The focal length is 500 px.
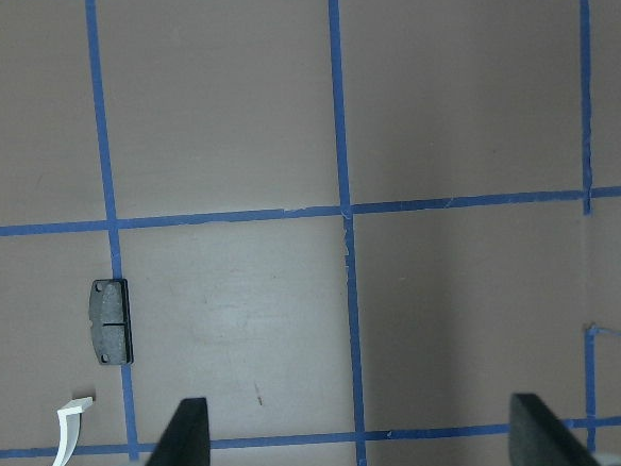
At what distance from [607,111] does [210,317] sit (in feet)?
1.48

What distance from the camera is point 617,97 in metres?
0.47

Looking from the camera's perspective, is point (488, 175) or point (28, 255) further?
point (28, 255)

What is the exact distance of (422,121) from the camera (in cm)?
49.4

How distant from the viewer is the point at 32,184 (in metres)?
0.52

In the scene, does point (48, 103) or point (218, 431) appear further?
point (218, 431)

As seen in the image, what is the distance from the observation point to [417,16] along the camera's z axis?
481mm

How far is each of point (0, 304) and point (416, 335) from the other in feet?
1.46

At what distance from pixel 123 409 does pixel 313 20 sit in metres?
0.45

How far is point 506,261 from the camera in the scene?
1.658ft

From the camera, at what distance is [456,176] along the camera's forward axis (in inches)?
19.64

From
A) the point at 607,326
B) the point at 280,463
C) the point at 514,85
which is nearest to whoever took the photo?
the point at 514,85

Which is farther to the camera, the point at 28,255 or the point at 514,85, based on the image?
the point at 28,255

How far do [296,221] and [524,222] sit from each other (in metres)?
0.23

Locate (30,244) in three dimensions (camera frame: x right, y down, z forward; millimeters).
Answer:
(-294, 12, 529)

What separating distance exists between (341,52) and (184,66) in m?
0.16

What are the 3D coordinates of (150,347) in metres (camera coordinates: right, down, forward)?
(-0.171, 0.122, 0.538)

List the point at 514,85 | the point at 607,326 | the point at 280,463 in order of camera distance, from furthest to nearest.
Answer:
the point at 280,463
the point at 607,326
the point at 514,85

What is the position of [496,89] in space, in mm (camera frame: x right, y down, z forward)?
(182, -140, 480)

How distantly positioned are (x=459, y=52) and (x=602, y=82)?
14.1 centimetres

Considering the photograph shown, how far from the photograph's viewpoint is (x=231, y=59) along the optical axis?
0.49 m

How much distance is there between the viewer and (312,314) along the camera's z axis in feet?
1.73

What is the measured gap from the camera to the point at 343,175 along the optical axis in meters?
0.51
